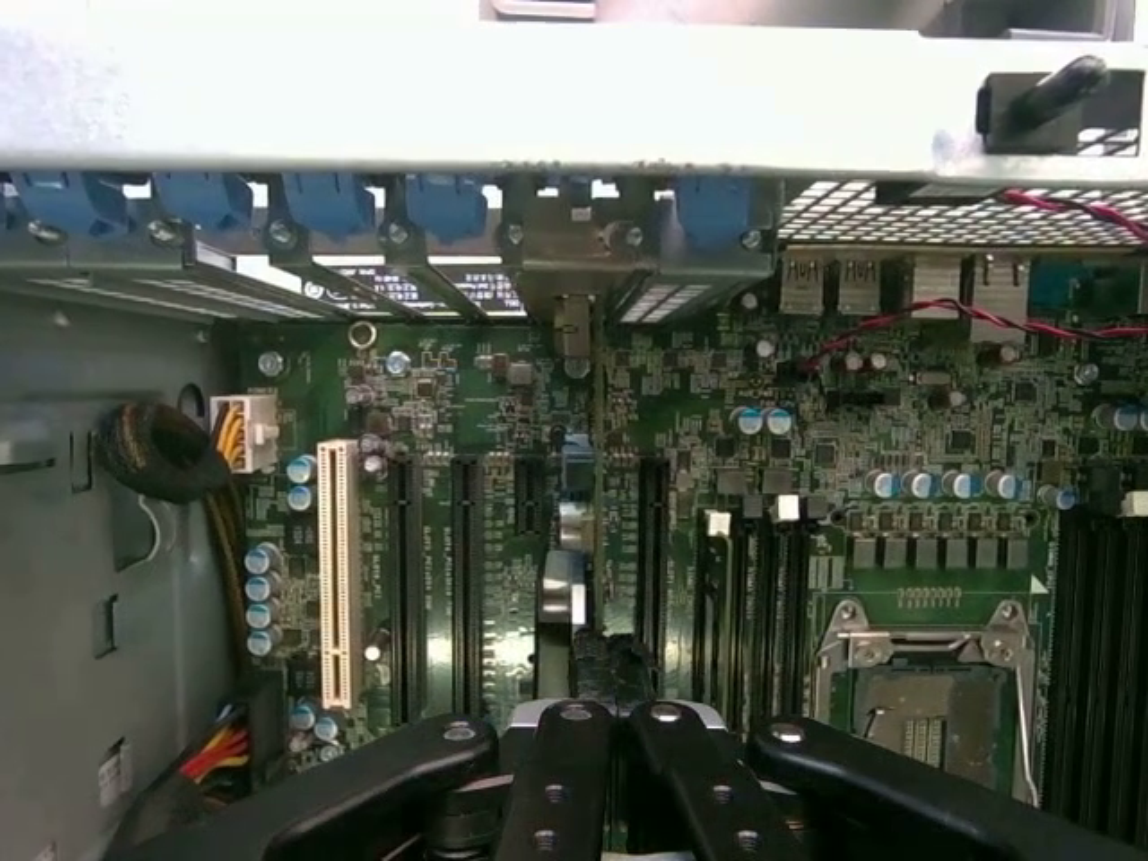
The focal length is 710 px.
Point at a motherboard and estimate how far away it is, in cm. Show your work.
Pixel: (818, 519)
Endpoints: (247, 500), (1095, 539)
Apparent span = sqrt((1095 - 247)^2 + (539 - 500)^2) = 849 px
Actual span: about 28.6 cm
Depth = focal length * actual span / apparent span = 710 * 28.6 / 849 = 23.9 cm
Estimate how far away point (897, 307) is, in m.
0.22
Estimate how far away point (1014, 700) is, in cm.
24.2
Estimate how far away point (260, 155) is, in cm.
8.2
